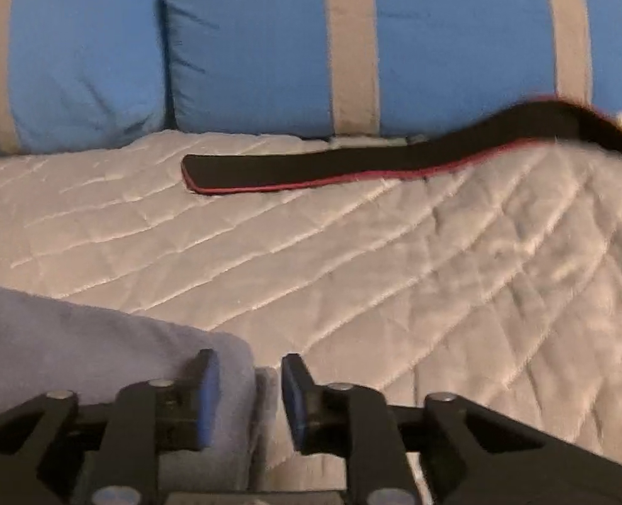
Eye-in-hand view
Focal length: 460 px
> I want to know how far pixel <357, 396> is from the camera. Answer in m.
0.094
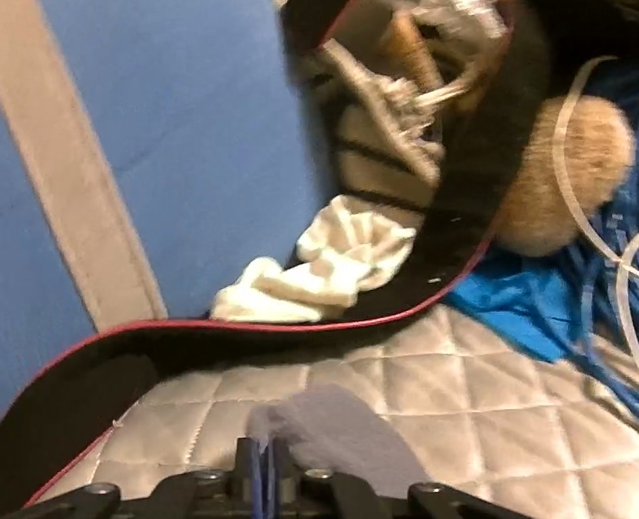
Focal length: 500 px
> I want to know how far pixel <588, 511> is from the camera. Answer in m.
0.169
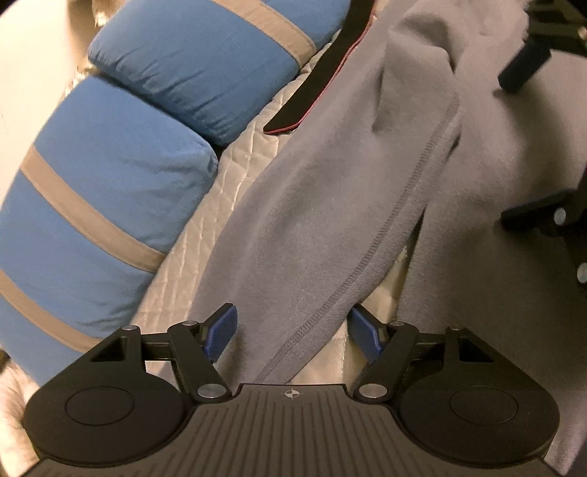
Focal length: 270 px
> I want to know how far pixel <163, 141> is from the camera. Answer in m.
0.333
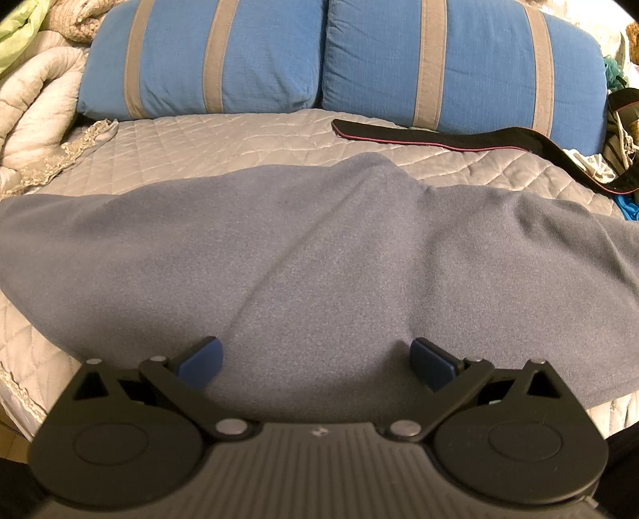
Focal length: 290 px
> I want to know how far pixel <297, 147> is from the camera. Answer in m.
0.366
